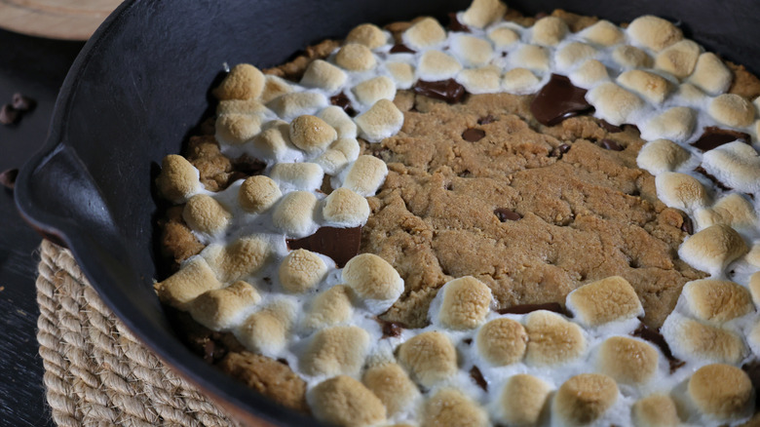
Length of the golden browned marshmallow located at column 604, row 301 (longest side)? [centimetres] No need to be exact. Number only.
2

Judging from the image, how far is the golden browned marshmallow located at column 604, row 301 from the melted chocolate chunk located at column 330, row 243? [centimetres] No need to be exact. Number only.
7

